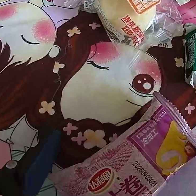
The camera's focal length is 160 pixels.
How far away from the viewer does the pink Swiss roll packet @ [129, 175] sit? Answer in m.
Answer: 0.086 meters
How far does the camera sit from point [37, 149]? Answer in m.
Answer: 0.089 meters
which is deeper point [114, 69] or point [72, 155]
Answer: point [114, 69]
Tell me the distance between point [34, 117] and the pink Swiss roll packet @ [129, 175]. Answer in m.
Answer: 0.082 meters
